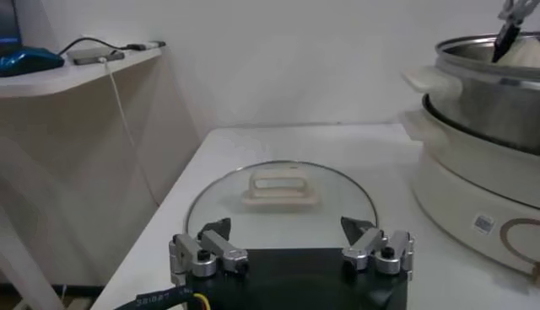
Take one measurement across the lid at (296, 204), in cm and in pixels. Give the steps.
Real size ≈ 28.4 cm
Edges: (192, 204), (372, 204)
Apparent size = 372 − 192 = 180 px
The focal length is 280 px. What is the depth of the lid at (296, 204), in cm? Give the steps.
Depth = focal length × real size ÷ apparent size = 280 × 28.4 ÷ 180 = 44.2 cm
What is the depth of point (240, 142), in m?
0.65
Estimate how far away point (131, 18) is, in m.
0.64
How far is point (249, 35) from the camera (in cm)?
62.9
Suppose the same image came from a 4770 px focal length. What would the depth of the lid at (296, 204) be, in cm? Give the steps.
Depth = focal length × real size ÷ apparent size = 4770 × 28.4 ÷ 180 = 752.6 cm
